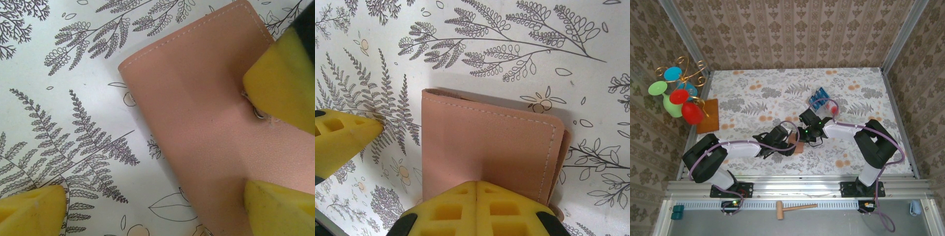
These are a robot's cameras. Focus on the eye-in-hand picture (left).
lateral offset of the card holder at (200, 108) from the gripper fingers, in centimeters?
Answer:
2 right
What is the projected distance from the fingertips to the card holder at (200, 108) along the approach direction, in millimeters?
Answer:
17
